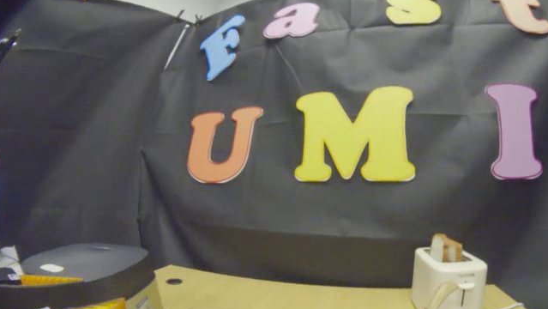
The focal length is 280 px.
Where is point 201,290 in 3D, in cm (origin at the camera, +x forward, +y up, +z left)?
(72.9, -42.9, 23.7)

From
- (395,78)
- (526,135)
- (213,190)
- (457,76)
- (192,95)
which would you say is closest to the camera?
(526,135)

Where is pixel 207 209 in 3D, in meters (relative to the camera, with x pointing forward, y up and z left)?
(0.973, -0.207, 0.242)

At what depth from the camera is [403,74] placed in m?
0.772

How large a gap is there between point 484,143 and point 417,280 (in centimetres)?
43.6

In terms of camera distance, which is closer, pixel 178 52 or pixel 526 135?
pixel 526 135

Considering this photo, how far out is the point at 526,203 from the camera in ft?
1.666

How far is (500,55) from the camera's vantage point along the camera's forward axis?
60.8 cm

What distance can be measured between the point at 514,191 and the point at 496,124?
209mm

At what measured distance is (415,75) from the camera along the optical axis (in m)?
0.748

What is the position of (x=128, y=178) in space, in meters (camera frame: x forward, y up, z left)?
(1.132, -0.069, 0.653)

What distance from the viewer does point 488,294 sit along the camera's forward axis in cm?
48.3

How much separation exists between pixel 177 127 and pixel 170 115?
3.37 inches

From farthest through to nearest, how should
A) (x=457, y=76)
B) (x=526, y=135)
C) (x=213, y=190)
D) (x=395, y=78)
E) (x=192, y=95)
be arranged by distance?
1. (x=192, y=95)
2. (x=213, y=190)
3. (x=395, y=78)
4. (x=457, y=76)
5. (x=526, y=135)

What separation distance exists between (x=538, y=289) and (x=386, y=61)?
35.74 inches

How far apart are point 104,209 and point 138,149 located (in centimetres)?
32.4

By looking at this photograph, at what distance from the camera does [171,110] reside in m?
1.190

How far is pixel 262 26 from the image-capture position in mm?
1151

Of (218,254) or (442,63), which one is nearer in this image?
(442,63)

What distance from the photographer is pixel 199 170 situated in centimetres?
103.5

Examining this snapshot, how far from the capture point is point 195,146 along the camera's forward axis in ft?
3.553

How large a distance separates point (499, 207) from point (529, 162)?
164 millimetres

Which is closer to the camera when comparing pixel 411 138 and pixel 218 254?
pixel 411 138
